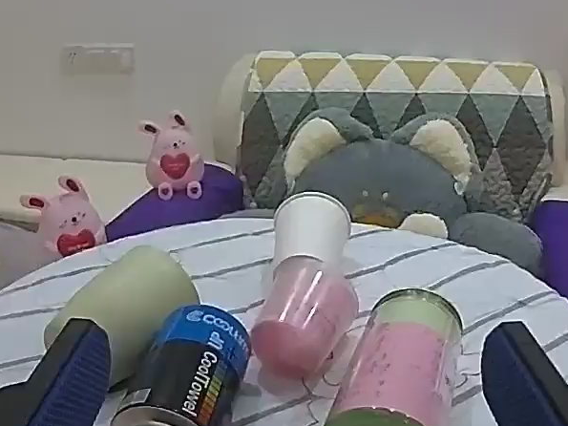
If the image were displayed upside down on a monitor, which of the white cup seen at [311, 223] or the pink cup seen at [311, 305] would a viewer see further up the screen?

the pink cup

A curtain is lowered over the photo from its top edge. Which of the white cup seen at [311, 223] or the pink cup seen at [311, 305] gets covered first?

the white cup

